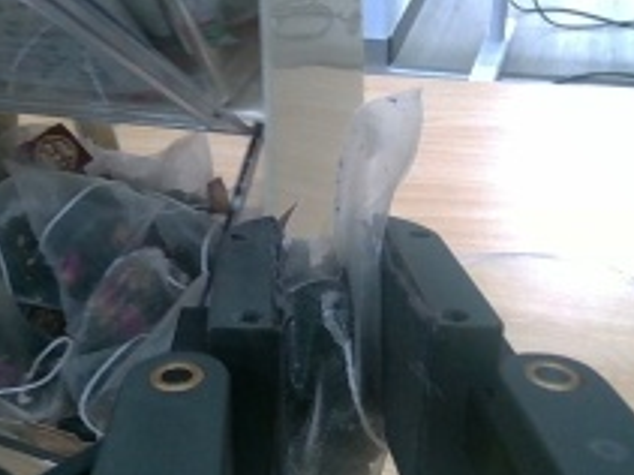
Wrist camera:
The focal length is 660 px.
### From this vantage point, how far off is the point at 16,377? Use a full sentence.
From the lens, the point at 16,377 is about 18.5 centimeters away.

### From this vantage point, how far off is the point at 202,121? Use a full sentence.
From the lens, the point at 202,121 is about 16.0 centimeters away.

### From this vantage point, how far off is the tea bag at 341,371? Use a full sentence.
From the lens, the tea bag at 341,371 is about 9.0 centimeters away.

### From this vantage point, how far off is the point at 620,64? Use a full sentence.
From the lens, the point at 620,64 is about 171.1 centimeters away.

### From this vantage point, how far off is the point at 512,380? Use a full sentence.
From the lens, the point at 512,380 is about 7.1 centimeters away.

